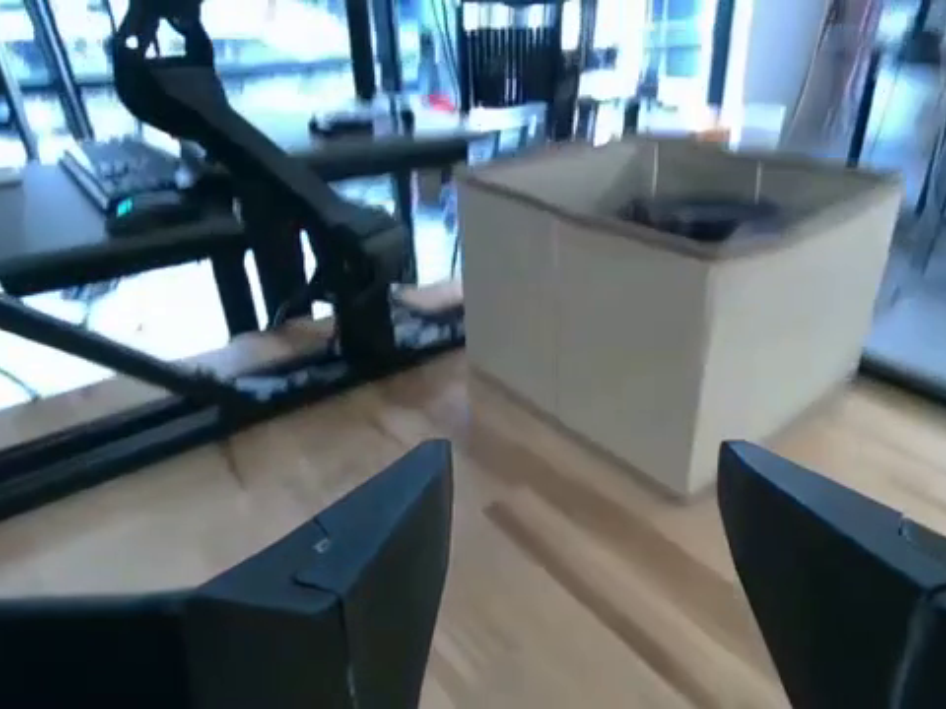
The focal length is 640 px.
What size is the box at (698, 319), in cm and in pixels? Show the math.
True size ≈ 39.0 cm
Edges: (464, 282), (863, 346)
Size in pixels = √((863 - 464)² + (346 - 282)²) = 404 px
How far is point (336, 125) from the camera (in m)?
1.068
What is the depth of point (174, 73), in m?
0.601
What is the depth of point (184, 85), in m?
0.605
